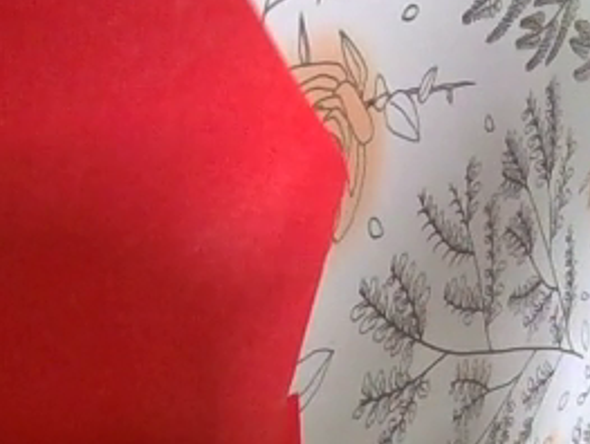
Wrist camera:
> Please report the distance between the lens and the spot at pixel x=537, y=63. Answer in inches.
6.5 in
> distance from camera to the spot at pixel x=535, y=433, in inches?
8.2 in
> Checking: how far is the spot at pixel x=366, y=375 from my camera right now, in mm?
133 mm
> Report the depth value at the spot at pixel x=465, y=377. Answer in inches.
6.5 in
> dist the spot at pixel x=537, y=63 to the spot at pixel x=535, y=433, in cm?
8.9 cm
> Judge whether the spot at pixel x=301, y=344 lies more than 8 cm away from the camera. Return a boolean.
true
